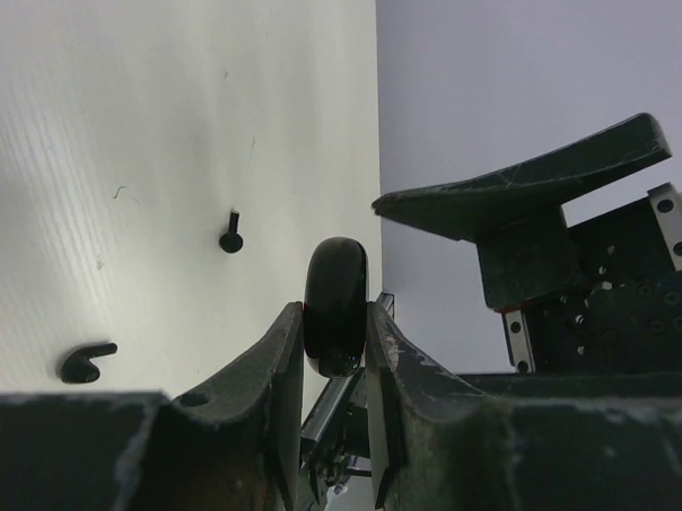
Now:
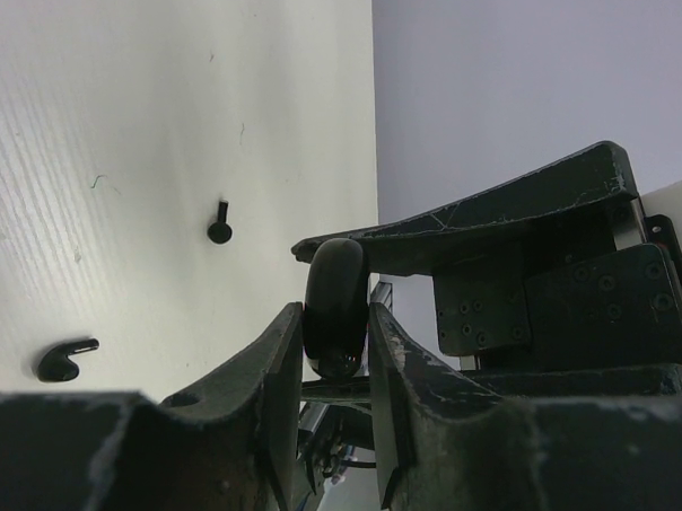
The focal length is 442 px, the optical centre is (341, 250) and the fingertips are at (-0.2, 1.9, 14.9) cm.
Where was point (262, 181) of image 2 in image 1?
[271, 192]
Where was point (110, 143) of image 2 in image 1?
[131, 156]
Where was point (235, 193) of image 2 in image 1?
[246, 204]
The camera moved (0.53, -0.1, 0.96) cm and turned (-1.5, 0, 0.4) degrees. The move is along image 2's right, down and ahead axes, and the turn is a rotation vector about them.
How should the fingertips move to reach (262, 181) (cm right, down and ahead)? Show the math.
Match in image 1: (271, 192)
Lens distortion: small
With the camera's turn undone = (271, 192) rotated by (1.5, 0, -0.4) degrees = (270, 181)
Disparity in x = 270 - 262 = 8 px, too small to triangulate
Depth ≈ 36.6 cm
Right of the camera = (x - centre x) × depth / focal length = (262 - 341) × 36.6 / 442 = -6.5 cm
Down from the camera = (y - centre y) × depth / focal length = (181 - 250) × 36.6 / 442 = -5.7 cm
Offset = (right, down, depth) - fingertips = (-6.5, -5.7, 36.6) - (-0.2, 1.9, 14.9) = (-6.3, -7.6, 21.7) cm
Between the fingers? no
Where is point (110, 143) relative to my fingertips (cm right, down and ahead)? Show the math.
Match in image 1: (131, 156)
Lens distortion: small
With the camera's turn undone = (131, 156) rotated by (1.5, 0, -0.4) degrees = (129, 145)
Disparity in x = 129 - 110 = 19 px
Pixels from centre = 129 - 341 = -212 px
Depth = (focal length × move right - pixels from centre × move ahead) / disparity = (442 × 0.53 - (-212) × 0.96) / 19 = (234.26 - (-203.52)) / 19 = 437.78 / 19 = 23.0 cm
Right of the camera = (x - centre x) × depth / focal length = (110 - 341) × 23.0 / 442 = -12.0 cm
Down from the camera = (y - centre y) × depth / focal length = (143 - 250) × 23.0 / 442 = -5.6 cm
Offset = (right, down, depth) - fingertips = (-12.0, -5.6, 23.0) - (-0.2, 1.9, 14.9) = (-11.8, -7.5, 8.1) cm
Between the fingers? no
